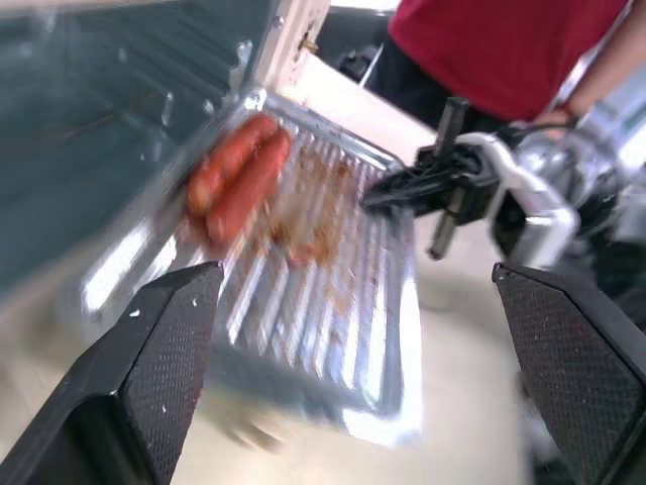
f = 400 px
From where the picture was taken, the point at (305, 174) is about 0.274 m away.
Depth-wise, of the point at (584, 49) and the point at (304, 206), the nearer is the point at (304, 206).
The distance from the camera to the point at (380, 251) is 0.249 m.
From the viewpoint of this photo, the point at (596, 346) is 0.065 m away.
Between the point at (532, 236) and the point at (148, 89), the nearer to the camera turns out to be the point at (532, 236).
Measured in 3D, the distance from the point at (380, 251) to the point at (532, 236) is 0.092 m.
